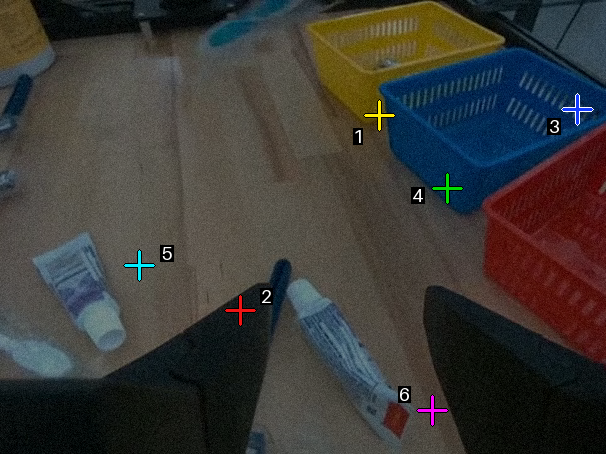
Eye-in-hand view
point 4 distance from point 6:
15cm
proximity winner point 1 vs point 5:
Point 5
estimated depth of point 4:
29cm
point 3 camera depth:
32cm
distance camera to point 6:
20cm
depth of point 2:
9cm
